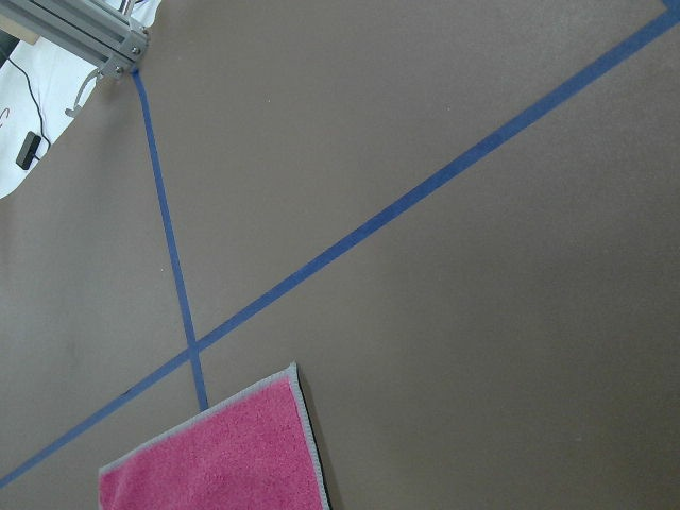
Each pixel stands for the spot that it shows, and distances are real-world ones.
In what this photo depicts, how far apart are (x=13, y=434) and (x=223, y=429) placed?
353 millimetres

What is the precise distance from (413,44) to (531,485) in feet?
0.937

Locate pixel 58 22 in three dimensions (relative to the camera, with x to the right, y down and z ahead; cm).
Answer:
(-29.5, -24.2, 51.2)

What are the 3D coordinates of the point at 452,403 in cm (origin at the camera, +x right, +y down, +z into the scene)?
(6.2, 8.4, 27.3)

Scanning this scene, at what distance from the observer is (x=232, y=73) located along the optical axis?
46.5cm

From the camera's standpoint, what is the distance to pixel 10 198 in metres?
0.720

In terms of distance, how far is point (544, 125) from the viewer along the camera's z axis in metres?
0.278

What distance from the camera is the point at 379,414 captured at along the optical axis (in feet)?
0.975

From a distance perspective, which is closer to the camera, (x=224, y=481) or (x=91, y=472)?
(x=224, y=481)

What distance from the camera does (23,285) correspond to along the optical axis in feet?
2.051

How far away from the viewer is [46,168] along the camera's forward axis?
667 mm

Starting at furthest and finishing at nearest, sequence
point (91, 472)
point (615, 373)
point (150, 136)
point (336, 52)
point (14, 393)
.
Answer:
point (14, 393) > point (150, 136) > point (91, 472) > point (336, 52) > point (615, 373)

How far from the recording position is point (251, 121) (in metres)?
0.433

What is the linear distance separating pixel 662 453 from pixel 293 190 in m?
0.281

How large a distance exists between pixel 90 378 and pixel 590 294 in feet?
1.504

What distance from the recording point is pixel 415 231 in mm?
311

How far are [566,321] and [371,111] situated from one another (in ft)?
0.646

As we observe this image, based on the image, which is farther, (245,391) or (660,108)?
(245,391)

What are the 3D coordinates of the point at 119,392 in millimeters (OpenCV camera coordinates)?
(-205, 130, 455)

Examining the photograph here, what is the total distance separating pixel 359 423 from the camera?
30.4 centimetres

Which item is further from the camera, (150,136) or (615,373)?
(150,136)

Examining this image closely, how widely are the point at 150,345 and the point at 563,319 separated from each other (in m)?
0.350

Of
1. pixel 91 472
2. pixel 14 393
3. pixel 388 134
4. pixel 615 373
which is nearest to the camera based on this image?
pixel 615 373
